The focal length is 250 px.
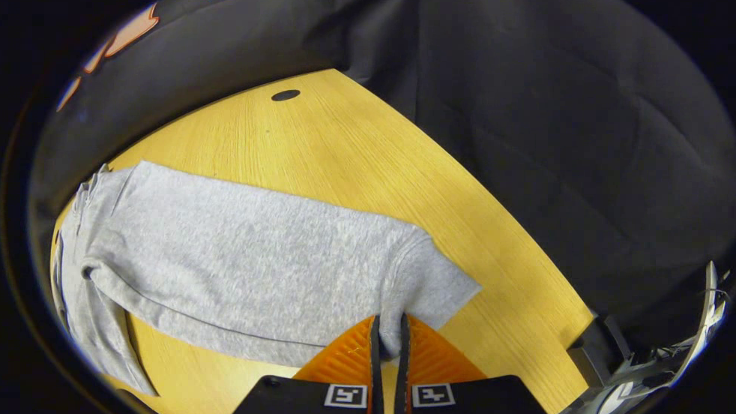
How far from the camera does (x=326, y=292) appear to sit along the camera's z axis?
15.7 centimetres

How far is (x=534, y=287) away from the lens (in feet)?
0.472

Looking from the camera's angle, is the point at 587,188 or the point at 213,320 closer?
the point at 213,320

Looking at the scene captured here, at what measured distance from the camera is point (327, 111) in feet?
1.140

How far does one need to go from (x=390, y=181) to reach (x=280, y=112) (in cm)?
26.6

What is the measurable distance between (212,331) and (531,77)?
72.9 cm

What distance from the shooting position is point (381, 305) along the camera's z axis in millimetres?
146

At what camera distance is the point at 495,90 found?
0.497m

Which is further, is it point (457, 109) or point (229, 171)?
point (457, 109)

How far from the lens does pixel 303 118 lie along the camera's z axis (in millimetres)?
339

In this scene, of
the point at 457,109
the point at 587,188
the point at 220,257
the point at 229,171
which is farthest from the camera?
the point at 457,109

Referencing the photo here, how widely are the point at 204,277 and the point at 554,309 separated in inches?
11.26

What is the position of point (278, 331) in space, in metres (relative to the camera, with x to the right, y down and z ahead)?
(-0.063, 0.093, 0.134)

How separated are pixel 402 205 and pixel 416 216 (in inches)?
0.70

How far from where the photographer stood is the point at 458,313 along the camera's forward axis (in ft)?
0.461

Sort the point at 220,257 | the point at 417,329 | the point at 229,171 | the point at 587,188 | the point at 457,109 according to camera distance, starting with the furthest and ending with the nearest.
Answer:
the point at 457,109, the point at 587,188, the point at 229,171, the point at 220,257, the point at 417,329

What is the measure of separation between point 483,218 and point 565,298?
0.110m

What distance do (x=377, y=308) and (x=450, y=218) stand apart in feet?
0.344

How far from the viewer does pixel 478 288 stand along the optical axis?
5.91 inches

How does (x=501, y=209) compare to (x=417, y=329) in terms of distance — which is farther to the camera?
(x=501, y=209)

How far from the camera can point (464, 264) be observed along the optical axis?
6.55 inches

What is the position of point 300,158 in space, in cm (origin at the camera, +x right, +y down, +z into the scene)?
(-7.9, -6.4, 27.1)

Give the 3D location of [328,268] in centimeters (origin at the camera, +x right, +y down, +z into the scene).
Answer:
(-3.0, 5.0, 17.0)
